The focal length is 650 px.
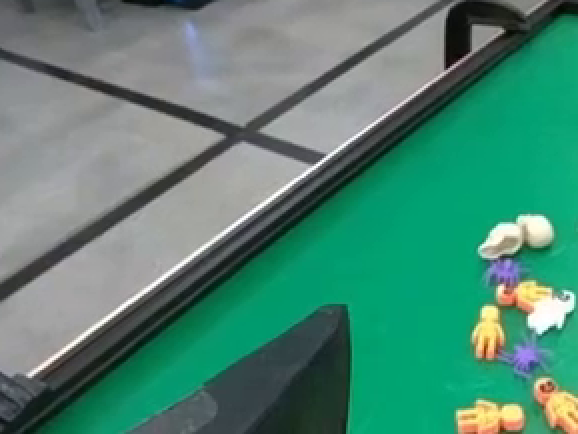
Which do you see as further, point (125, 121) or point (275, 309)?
point (125, 121)

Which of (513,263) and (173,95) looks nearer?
(513,263)

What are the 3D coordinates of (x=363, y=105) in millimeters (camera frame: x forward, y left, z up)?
(2229, -262, 386)

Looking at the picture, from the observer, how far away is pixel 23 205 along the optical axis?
2085 millimetres

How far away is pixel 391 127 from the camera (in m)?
0.591

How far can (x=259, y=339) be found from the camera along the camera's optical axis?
0.442 meters

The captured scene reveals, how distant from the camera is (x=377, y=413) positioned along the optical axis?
37.5cm

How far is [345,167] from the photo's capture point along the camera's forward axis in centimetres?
55.9

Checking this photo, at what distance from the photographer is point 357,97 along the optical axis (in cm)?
227.6

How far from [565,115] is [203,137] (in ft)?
5.715

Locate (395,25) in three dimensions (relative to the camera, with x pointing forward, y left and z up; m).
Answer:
(2.710, -0.454, 0.812)

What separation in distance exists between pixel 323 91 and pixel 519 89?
69.69 inches

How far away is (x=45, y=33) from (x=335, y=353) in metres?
3.455

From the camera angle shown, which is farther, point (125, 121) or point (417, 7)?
point (417, 7)

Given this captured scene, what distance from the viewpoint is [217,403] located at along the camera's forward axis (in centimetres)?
7.4

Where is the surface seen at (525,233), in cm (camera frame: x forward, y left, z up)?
(45.0, -17.2, -1.2)

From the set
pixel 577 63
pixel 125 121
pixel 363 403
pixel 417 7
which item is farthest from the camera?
pixel 417 7

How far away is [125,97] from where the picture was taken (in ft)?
8.447

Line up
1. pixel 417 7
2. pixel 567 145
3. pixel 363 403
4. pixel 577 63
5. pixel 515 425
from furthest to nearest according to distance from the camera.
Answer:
pixel 417 7 > pixel 577 63 > pixel 567 145 > pixel 363 403 > pixel 515 425

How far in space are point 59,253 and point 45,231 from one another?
131 millimetres

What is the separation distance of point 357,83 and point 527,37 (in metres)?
1.681

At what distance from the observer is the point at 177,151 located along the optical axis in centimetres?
218.3

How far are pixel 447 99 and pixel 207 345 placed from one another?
34.0 centimetres
